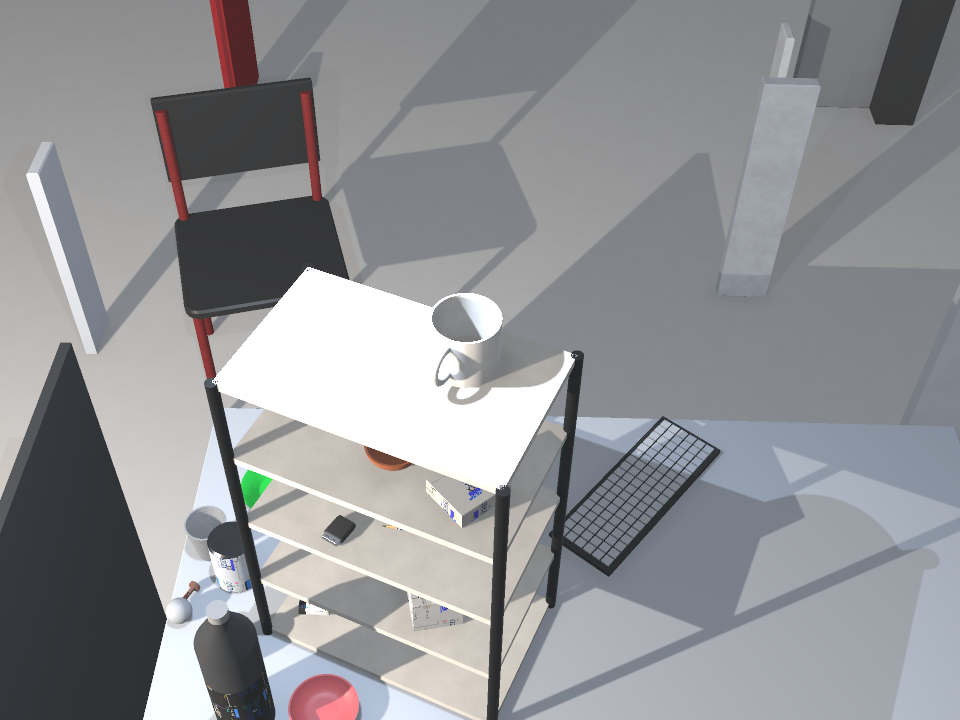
<question>Tell me the distance from the viewpoint to the can at 229,558. (Unit: meters)</question>
<answer>1.87 metres.</answer>
<question>Give me the depth of the point at 369,258. (Unit: meters)</question>
<answer>3.85 metres.</answer>
<question>Judging from the image, how far is the bottle at 233,665 from the can at 229,558? (Unit: meters)</question>
<answer>0.29 metres.</answer>
